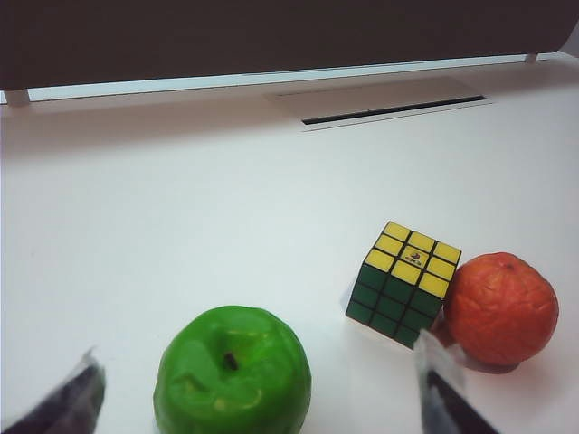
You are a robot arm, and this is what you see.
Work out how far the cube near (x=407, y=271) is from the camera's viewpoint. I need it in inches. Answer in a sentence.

The estimated depth of the cube near (x=407, y=271) from the camera is 10.8 in.

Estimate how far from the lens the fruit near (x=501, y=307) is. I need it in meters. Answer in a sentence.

From the viewpoint of this photo, the fruit near (x=501, y=307) is 0.257 m away.

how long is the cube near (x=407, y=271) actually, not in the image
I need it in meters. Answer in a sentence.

Lengthwise, the cube near (x=407, y=271) comes in at around 0.078 m.

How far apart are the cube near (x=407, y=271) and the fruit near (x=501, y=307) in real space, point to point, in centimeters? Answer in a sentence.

The estimated distance from the fruit near (x=501, y=307) to the cube near (x=407, y=271) is 6.0 cm.

